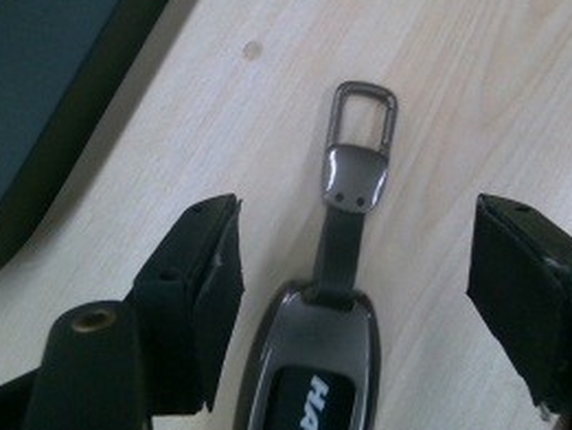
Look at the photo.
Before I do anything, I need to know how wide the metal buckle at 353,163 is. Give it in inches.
0.8 in
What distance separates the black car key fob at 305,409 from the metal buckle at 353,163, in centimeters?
7.5 cm
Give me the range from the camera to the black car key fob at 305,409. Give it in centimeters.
14.0 cm
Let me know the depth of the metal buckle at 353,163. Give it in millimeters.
149 mm
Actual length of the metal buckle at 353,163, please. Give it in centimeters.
4.3 cm
